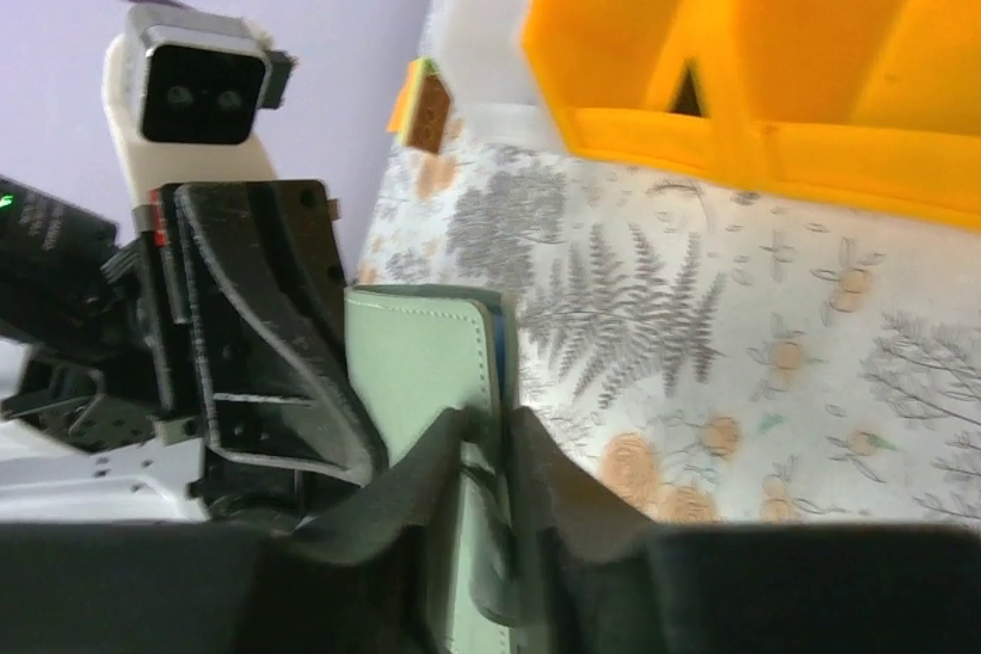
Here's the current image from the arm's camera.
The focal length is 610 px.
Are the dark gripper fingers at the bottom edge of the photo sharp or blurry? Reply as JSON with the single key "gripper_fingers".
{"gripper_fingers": "blurry"}

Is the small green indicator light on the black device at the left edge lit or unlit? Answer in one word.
Lit

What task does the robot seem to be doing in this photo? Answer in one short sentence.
The robot seems to be gripping or handling a light green, wallet-like item with stitched edges.

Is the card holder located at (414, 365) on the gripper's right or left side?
Left

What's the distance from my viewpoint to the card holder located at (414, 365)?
16.0 cm

